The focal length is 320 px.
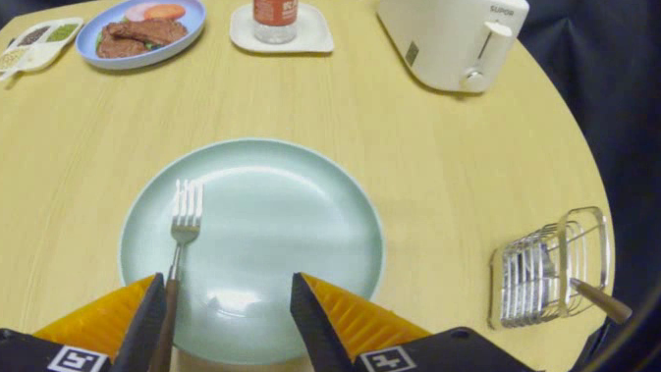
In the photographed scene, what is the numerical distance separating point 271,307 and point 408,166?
20.3 cm

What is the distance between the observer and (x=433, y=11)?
0.294 m

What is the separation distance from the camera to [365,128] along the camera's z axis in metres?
0.342

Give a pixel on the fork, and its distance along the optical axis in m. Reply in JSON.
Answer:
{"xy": [179, 255], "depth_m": 0.230}

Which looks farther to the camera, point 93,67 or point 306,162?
point 93,67

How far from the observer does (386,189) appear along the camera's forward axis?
308 mm

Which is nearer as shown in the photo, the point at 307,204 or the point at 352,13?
the point at 307,204

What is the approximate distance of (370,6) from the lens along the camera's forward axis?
0.490 meters

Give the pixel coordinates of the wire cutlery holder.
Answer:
[552,265]

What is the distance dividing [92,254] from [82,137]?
16.0 centimetres

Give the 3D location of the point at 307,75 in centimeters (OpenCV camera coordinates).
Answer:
(-2.3, -15.6, 37.1)

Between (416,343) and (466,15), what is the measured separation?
13.31 inches

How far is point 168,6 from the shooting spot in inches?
15.21

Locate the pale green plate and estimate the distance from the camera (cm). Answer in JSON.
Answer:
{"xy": [282, 216], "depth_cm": 26.8}

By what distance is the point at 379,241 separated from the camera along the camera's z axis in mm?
251

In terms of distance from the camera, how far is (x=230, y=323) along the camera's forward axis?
0.216m

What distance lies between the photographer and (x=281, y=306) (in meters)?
0.232

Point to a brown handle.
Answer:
(601, 301)

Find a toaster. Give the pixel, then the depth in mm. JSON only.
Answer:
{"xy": [449, 20], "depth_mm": 285}

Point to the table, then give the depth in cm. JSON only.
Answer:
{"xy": [27, 177], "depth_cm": 22.3}

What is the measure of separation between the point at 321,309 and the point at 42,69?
528 millimetres

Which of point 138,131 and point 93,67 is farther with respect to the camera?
point 93,67

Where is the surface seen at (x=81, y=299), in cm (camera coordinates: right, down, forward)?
(-19.5, 12.4, 19.0)
